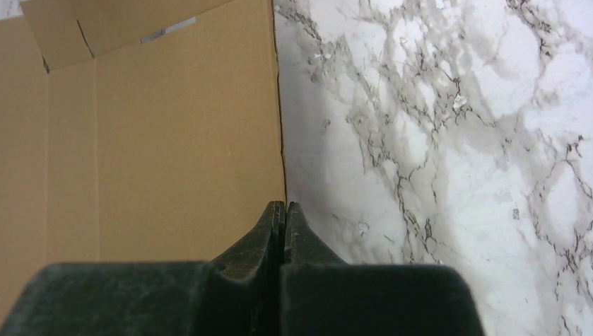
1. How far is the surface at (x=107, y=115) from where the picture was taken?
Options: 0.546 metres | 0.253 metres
0.253 metres
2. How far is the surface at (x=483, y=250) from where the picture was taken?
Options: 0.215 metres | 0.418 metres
0.215 metres
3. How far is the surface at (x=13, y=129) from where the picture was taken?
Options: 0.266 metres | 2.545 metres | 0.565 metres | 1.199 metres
0.266 metres
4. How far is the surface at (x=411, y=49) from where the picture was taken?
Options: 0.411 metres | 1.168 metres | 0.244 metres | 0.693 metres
0.244 metres
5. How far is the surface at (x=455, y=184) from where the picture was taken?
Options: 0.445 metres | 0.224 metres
0.224 metres
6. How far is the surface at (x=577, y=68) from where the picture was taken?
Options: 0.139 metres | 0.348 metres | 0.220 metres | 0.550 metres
0.220 metres
